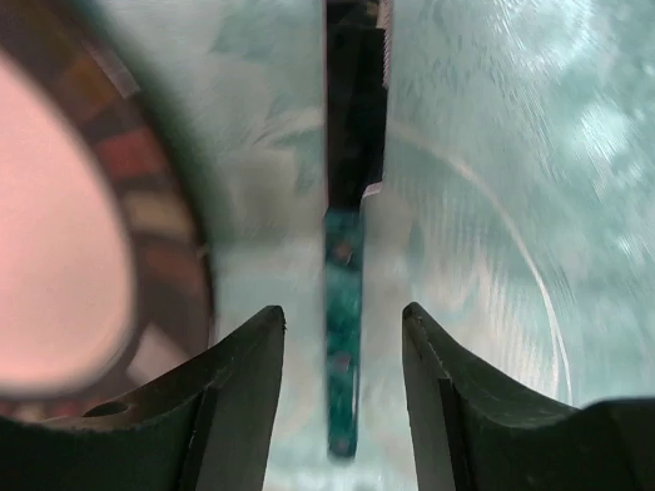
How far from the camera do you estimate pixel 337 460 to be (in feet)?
0.706

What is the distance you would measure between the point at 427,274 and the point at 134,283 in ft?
0.323

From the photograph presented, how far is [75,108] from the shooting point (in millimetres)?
142

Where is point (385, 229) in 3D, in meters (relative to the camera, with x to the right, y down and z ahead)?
(0.018, -0.005, 0.152)

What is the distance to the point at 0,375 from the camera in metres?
0.215

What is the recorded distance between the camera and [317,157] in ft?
0.471

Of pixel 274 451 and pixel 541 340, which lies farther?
pixel 274 451

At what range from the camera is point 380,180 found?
14.4cm

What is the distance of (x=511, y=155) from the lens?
0.133 meters

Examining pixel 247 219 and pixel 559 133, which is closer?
pixel 559 133

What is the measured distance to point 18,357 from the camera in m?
0.209

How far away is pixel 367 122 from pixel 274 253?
54 millimetres

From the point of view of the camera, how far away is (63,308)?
0.622 feet

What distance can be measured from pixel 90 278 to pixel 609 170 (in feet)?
0.557

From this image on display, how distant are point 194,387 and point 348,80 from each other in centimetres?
8.6

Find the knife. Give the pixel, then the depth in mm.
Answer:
(347, 258), 158 mm

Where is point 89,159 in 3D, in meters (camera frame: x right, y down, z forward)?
(-0.070, -0.026, 0.151)

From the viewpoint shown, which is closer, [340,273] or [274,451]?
[340,273]
